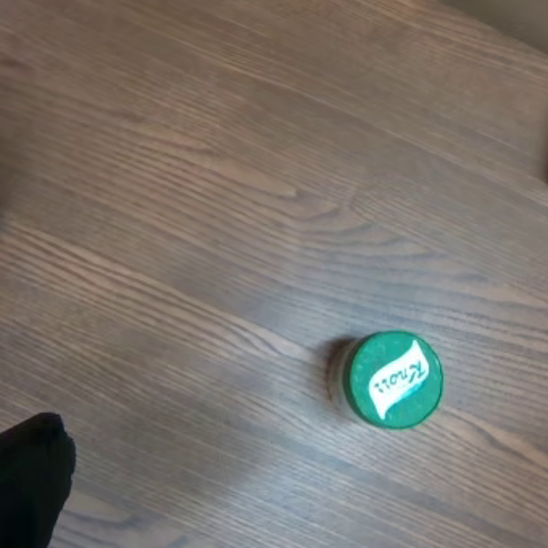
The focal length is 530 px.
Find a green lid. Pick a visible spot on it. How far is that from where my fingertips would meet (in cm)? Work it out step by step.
Where the fingertips would meet: pixel (318, 444), depth ≈ 9.5 cm
Green lid: pixel (392, 369), depth ≈ 34.8 cm
Ahead = object depth - fingertip depth = 34.8 - 9.5 = 25.3 cm
Right of the fingertips ≈ 4.6 cm
Down from the fingertips ≈ 4.0 cm
Distance = √(ahead² + right² + down²) = √(25.3² + 4.6² + 4.0²) = 26.0 cm
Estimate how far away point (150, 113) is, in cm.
44.9
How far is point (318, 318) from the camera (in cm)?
43.5
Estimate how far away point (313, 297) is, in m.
0.438
